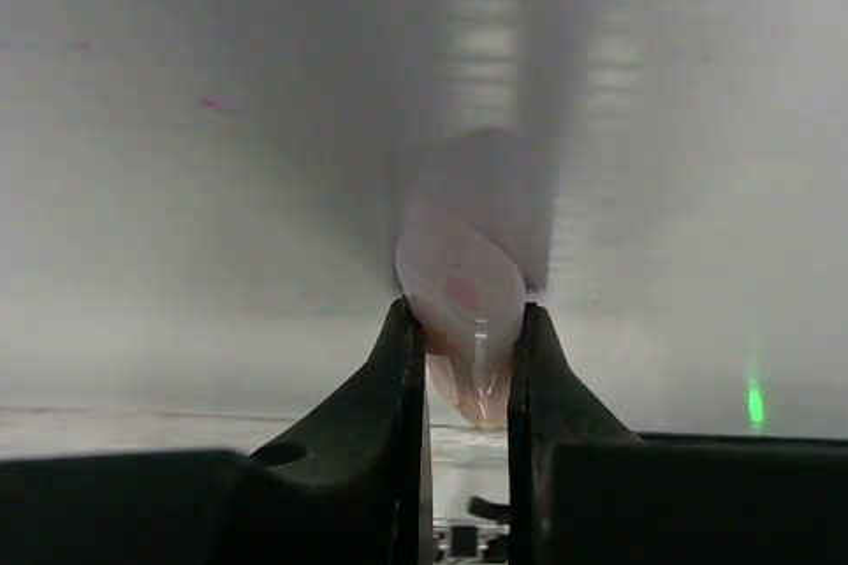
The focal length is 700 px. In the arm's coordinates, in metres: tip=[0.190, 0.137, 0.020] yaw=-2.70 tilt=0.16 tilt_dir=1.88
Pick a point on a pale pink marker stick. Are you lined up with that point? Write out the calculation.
Pale pink marker stick: pixel (463, 261)
Where the gripper would land: (483, 291)
Gap right in the picture ≈ -0.002 m
Gap up in the picture ≈ 0.031 m
Picture right, in the arm's axes = (cos(yaw), sin(yaw)) = (cos(-2.70), sin(-2.70)) = (-0.904, -0.427)
Picture up, in the arm's axes = (-sin(yaw), cos(yaw)) = (0.427, -0.904)
Move = gap right × picture right + gap up × picture up = -0.002 × (-0.904, -0.427) + 0.031 × (0.427, -0.904) = (0.015, -0.027) m
Goal = tip + move = (0.190, 0.137) + (0.015, -0.027) = (0.205, 0.110) m
Length of the move = √(0.015² + (-0.027)²) = 0.031 m
Lined up (within 0.02 m)? 0.031 ≥ 0.02, so no
